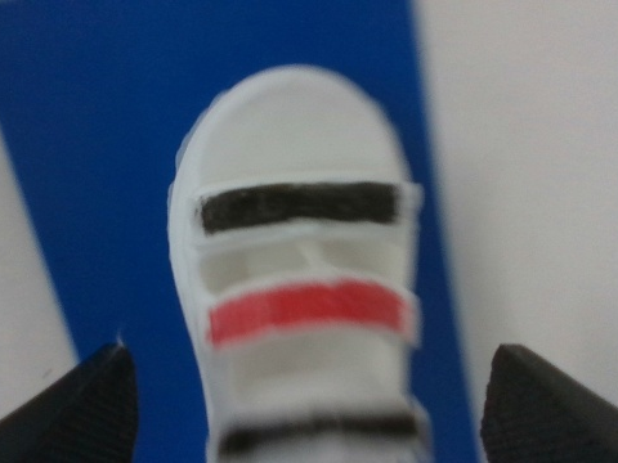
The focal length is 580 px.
> the 3d offset from hand to the shoe at pixel 301,309 in hand frame
[centimeters]
0.2 to the left, 1.7 up and 0.2 forward
